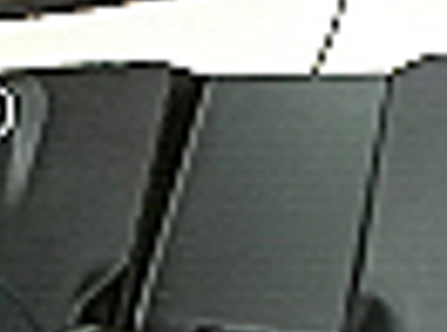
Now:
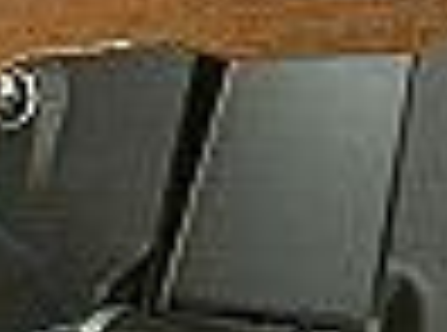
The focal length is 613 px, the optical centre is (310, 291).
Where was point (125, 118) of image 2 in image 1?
[102, 136]
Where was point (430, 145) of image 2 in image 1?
[402, 168]
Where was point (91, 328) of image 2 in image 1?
out of view
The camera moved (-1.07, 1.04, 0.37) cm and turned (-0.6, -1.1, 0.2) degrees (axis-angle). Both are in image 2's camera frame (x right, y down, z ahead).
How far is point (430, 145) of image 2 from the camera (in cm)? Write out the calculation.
Same point in image 1: (402, 168)
Lens distortion: small
Corrected for the turn = (402, 168) rotated by (0.6, 1.1, -0.2) degrees = (414, 161)
Shift in x = 414 − 430 = -16 px
Pixels from centre = 414 − 310 = 104 px
Depth = (focal length × move right − pixels from centre × move ahead) ÷ shift = (613 × (-1.07) − 104 × 0.37) ÷ (-16) = (-655.91 − 38.48) ÷ (-16) = -694.39 ÷ (-16) = 43.4 cm
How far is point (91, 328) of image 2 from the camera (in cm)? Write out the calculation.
Same point in image 1: out of view, so can't triangulate
Estimated depth ≈ 38.3 cm
